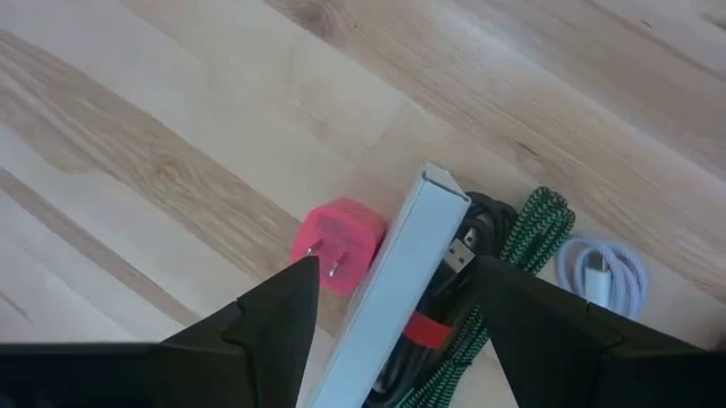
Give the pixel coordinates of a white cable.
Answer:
(601,272)

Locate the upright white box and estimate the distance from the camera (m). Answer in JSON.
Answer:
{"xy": [391, 288], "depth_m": 0.108}

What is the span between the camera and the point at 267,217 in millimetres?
210

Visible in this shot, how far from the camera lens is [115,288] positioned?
23.9cm

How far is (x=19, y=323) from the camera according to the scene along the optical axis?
26.0 cm

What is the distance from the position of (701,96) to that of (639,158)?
0.034 meters

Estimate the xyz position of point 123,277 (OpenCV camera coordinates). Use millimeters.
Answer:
(-156, 46, 237)

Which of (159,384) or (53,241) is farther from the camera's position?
(53,241)

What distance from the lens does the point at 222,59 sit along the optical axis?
0.202 meters

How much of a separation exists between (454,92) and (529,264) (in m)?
0.090

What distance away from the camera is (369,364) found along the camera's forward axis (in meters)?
0.113

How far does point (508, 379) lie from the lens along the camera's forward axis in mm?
89

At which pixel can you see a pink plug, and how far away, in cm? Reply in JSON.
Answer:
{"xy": [338, 243], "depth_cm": 15.9}

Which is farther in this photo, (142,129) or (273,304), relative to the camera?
(142,129)

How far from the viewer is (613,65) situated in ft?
0.542

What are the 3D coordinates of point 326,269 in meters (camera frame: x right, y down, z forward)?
(-0.017, 0.027, 0.161)

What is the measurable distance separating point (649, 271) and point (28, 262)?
14.72 inches

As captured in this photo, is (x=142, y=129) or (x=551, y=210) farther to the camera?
(x=142, y=129)

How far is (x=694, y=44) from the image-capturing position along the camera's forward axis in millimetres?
158

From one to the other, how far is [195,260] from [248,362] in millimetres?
187
